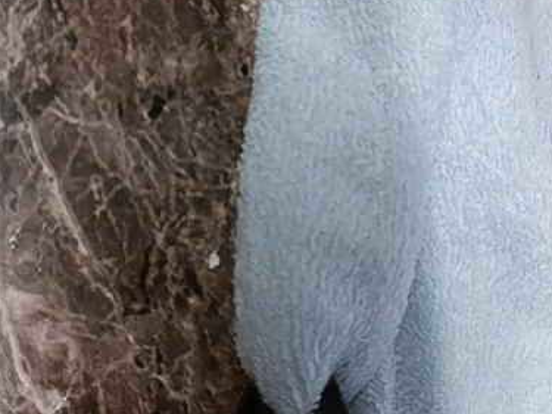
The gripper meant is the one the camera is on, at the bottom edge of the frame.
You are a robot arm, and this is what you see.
| lateral correction for the cloth located at [505, 195] | Right |
| remaining fingertip advance to the cloth located at [505, 195] | 4.7 cm |
